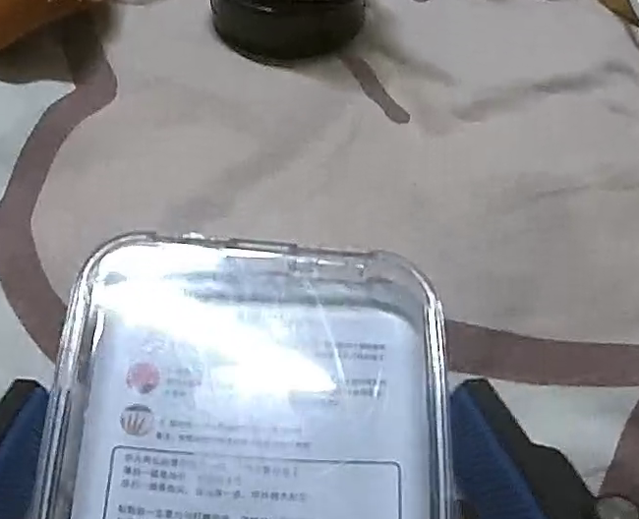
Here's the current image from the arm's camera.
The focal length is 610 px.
**Question:** which one is more distant the bed sheet located at (497,188) or the point at (563,14)
Use a full sentence.
**Answer:** Comparing the point at (563,14) and the bed sheet located at (497,188), the more distant object is the point at (563,14).

**Question:** Which is closer to where the photo was taken from, the point at (4,372) or the point at (494,183)? Use a full sentence.
**Answer:** Of the point at (4,372) and the point at (494,183), the camera is closer to the point at (4,372).

**Question:** Give the 3D distance separating the point at (563,14) and the bed sheet located at (497,188). I need it in cm. Roughly is fine. Use a full sentence.
**Answer:** The 3D distance between the point at (563,14) and the bed sheet located at (497,188) comes to 9 centimetres.

**Question:** Need depth of the black tin located at (288,19) from the camera. I need it in cm. Roughly is fine. Use a full sentence.
**Answer:** The camera is separated from the black tin located at (288,19) by 16 centimetres.

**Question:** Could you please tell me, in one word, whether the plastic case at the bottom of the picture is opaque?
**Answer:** Transparent

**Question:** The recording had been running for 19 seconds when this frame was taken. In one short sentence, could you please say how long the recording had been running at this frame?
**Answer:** It had been running for 19 seconds.

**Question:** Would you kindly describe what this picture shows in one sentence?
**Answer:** A clear plastic case with a printed sheet inside is held in front of a pale patterned fabric with brown curving bands, with part of a round black object at the top and blue and black gripper parts at the lower edges.

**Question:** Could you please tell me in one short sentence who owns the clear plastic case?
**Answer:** I can't tell who owns it from the photo.

